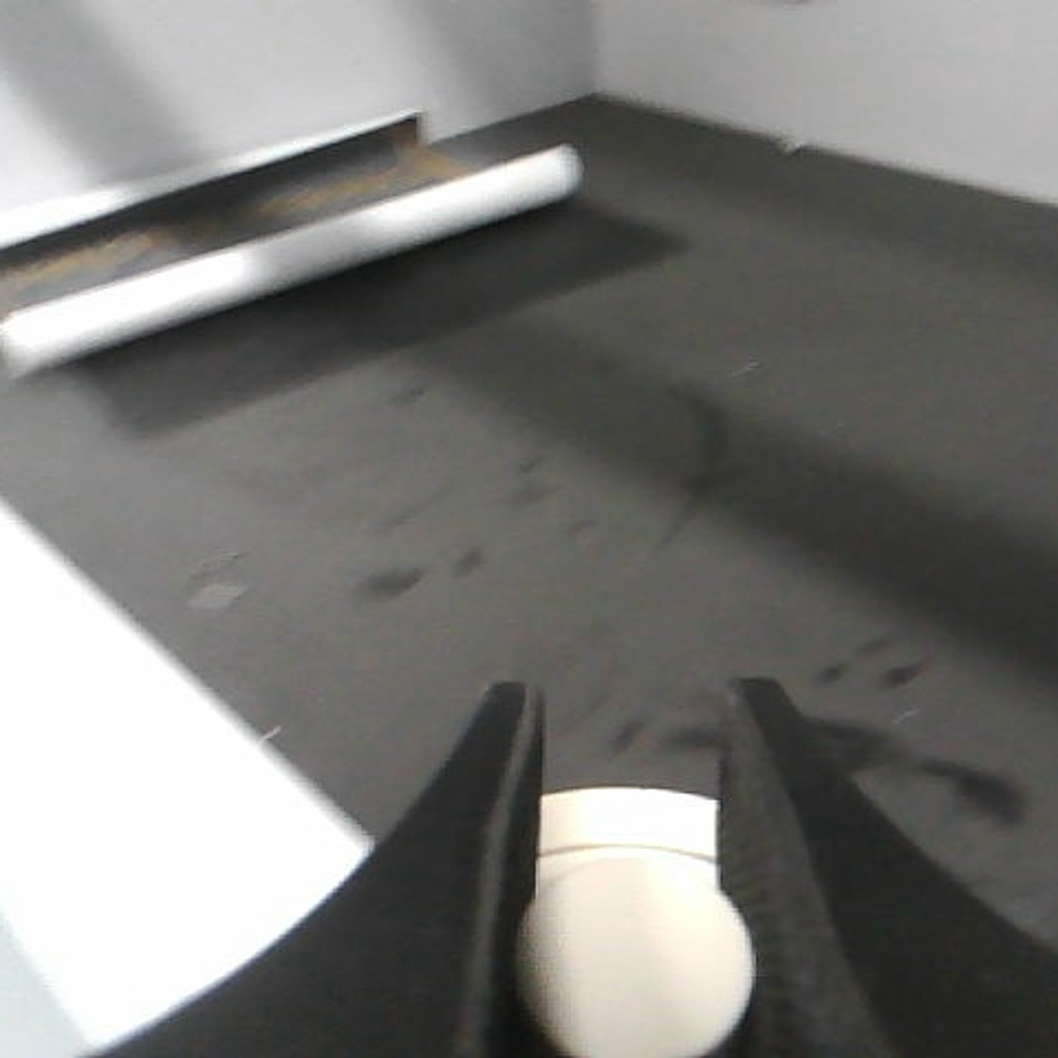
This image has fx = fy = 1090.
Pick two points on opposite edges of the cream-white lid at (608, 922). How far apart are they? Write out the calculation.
True size ≈ 1.5 cm
Endpoints: (523, 922), (743, 922)
Size in the image = 743 − 523 = 220 px
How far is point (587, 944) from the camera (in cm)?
7.0
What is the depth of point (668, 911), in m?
0.09
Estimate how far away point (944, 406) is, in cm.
62.9
